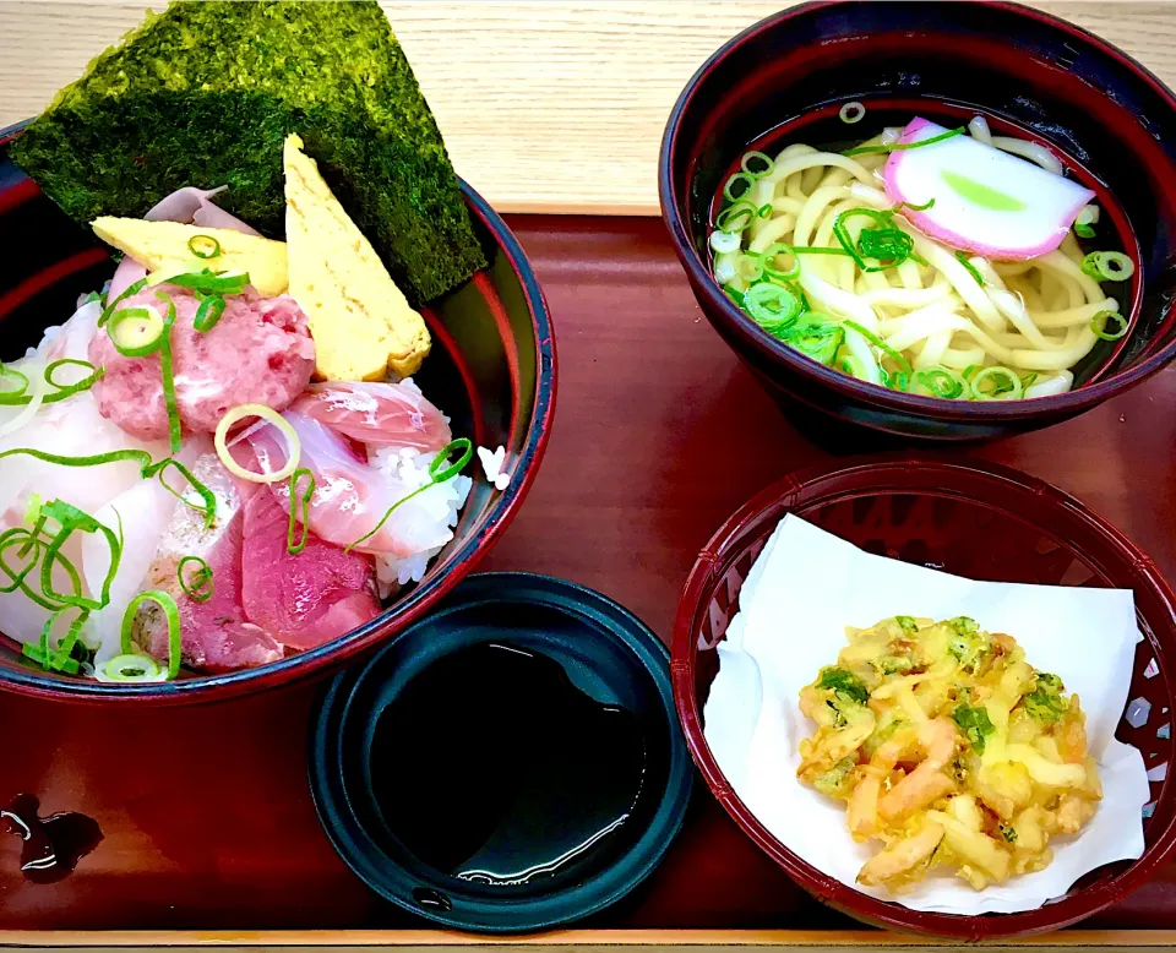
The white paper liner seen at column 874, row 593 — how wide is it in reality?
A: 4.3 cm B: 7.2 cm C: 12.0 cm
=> C
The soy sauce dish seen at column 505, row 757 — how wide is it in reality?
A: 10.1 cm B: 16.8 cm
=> A
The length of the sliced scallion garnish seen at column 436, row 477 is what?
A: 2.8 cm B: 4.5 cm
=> B
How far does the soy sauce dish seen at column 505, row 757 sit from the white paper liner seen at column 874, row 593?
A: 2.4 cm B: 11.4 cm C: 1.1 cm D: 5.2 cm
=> B
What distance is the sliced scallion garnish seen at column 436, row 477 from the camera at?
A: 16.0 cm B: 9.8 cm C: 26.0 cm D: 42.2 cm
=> D
